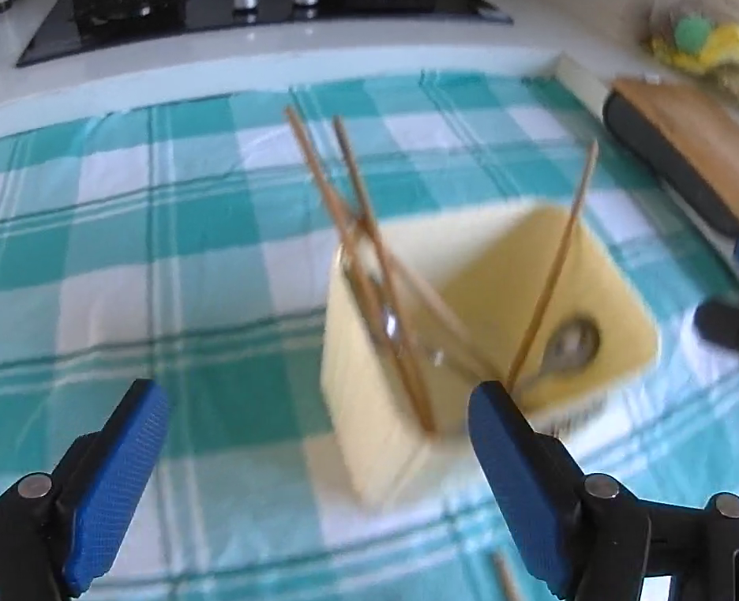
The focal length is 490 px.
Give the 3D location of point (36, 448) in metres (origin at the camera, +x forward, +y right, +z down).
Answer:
(0.266, -0.223, 0.108)

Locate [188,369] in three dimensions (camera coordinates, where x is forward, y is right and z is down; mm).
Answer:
(325, -126, 50)

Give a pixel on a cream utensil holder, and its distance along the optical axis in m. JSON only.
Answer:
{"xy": [383, 424], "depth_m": 0.212}

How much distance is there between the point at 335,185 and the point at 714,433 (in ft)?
1.393

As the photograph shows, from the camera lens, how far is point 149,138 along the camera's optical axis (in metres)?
0.474

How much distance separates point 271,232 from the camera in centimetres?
41.2

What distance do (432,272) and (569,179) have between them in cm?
31.8

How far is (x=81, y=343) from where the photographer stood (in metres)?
0.322

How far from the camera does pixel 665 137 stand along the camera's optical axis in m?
0.502

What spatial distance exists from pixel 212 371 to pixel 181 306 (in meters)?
0.064

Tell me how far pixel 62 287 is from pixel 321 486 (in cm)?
26.3

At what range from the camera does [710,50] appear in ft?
1.952

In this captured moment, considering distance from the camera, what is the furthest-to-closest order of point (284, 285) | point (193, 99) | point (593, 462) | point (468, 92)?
point (468, 92) > point (193, 99) > point (284, 285) > point (593, 462)

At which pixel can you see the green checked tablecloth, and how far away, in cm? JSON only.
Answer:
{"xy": [130, 306], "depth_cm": 34.9}

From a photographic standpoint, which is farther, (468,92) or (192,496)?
(468,92)

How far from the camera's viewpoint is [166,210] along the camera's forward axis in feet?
1.358

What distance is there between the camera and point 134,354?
1.066ft

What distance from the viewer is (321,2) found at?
0.624 m

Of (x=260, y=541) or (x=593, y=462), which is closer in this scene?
(x=260, y=541)
